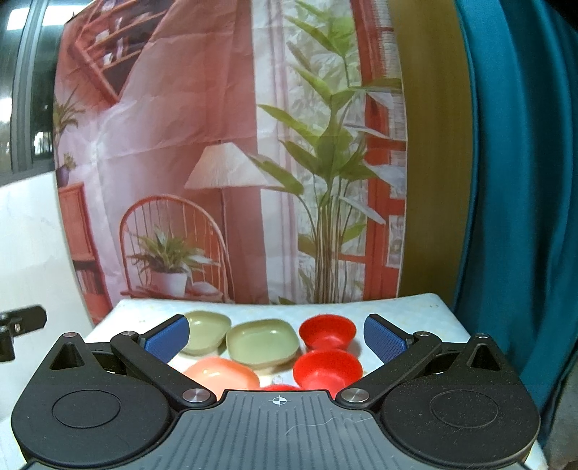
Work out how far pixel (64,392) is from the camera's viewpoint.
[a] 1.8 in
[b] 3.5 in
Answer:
[a] 1.8 in
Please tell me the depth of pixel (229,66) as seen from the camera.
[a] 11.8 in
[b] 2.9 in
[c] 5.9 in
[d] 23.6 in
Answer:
[d] 23.6 in
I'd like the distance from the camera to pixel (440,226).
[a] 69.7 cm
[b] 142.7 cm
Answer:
[a] 69.7 cm
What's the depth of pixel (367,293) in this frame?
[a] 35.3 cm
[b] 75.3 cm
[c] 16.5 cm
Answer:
[b] 75.3 cm
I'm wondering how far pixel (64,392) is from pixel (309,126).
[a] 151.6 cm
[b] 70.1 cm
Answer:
[b] 70.1 cm
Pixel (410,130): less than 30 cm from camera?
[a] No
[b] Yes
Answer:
[a] No
